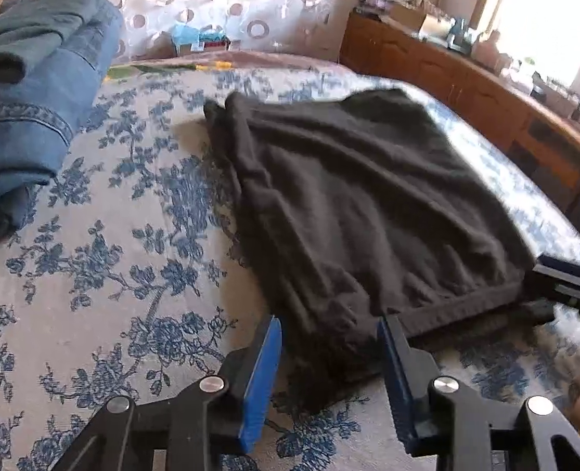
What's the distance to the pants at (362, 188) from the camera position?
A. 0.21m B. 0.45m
A
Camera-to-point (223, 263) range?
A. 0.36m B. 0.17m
B
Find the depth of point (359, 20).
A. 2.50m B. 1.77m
B
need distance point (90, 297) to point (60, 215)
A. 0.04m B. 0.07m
B
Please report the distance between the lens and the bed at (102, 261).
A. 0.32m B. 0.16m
B
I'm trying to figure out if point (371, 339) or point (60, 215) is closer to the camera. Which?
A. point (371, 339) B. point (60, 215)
A
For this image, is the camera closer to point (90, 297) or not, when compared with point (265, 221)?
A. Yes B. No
A
